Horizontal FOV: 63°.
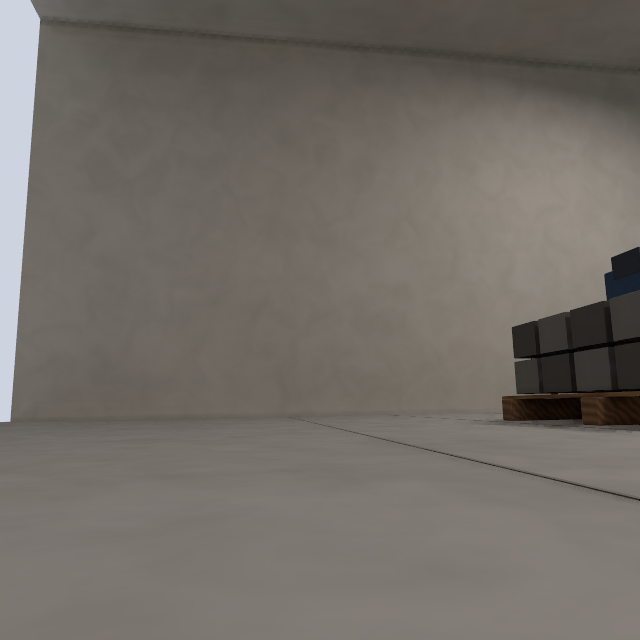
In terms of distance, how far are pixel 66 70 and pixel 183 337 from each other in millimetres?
3134

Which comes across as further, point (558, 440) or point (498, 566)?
point (558, 440)

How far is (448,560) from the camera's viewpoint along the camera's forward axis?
400mm

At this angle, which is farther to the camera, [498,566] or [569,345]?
[569,345]

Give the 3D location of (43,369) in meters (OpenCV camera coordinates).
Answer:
(-2.676, 0.479, 5.094)

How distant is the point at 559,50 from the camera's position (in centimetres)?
629.7

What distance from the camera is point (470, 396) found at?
223.90 inches

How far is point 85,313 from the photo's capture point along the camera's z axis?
5.234 meters

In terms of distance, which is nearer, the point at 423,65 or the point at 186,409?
the point at 186,409

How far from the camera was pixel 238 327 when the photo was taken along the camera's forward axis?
543.6 centimetres

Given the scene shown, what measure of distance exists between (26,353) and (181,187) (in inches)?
89.03

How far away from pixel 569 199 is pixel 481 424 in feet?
14.920

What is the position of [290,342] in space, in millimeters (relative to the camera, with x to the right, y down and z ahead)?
(-308, 235, 5491)

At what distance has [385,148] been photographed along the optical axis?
19.712ft

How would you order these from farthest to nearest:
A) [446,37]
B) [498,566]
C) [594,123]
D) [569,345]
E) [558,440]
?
[594,123]
[446,37]
[569,345]
[558,440]
[498,566]

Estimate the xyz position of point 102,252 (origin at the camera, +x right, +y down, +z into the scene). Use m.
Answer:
(-2.213, -0.687, 5.354)

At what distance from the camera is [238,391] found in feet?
17.497

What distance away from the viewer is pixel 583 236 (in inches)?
244.33

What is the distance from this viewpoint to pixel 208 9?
18.206ft

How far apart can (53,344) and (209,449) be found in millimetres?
4338

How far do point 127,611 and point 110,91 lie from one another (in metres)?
6.305

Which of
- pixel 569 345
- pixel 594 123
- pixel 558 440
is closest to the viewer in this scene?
pixel 558 440

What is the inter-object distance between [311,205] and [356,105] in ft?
4.396
